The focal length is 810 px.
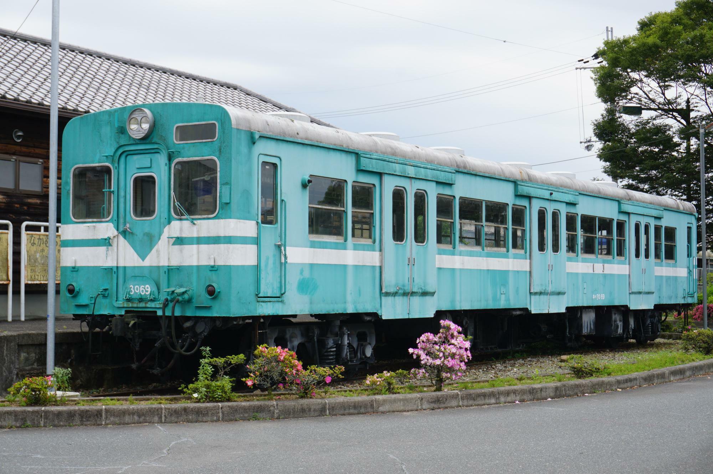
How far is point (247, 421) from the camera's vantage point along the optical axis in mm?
8078

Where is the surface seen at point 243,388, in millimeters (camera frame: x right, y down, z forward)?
(-1465, 1965, 10492)

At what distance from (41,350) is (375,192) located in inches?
192

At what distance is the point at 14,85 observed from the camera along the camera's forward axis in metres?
14.6

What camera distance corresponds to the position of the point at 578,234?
53.4 feet

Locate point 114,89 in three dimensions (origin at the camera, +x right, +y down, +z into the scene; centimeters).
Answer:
(-532, -325, 1786)

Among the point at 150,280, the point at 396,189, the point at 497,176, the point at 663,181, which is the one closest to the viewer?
the point at 150,280

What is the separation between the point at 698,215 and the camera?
112 feet

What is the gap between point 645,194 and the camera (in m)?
19.1

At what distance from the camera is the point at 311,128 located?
34.2 ft

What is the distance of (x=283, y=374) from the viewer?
28.5 ft

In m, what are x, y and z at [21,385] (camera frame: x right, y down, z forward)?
(-3.36, 1.49, 8.13)

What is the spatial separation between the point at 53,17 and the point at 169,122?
175 cm

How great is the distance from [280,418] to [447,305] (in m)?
5.10

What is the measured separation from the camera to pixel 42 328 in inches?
472

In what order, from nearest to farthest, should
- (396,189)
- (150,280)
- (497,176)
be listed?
(150,280) → (396,189) → (497,176)

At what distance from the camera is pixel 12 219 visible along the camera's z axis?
14625 millimetres

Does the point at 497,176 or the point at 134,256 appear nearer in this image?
the point at 134,256

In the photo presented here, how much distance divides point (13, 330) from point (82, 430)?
4.54 metres

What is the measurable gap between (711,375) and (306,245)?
24.5 feet

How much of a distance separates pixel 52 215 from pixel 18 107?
5.49 metres

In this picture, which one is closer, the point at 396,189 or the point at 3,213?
the point at 396,189

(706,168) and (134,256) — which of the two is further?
(706,168)
